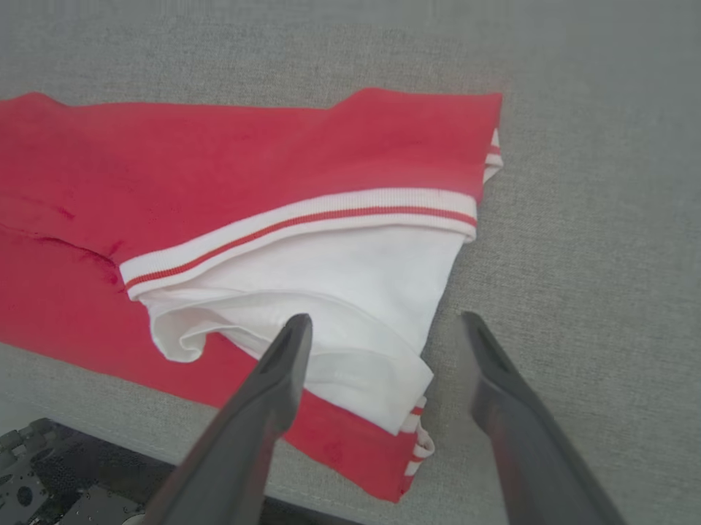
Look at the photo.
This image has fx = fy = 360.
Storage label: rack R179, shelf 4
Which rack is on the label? The label gives rack R179.
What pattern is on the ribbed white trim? It has a single red stripe running along it.
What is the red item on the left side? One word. Garment
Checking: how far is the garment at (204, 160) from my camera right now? Roughly 7.1in from the viewpoint.
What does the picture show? A red and white garment lies partly folded on a grey textured surface, with two dark gripper fingers reaching in from the bottom.
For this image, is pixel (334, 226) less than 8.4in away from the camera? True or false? True.
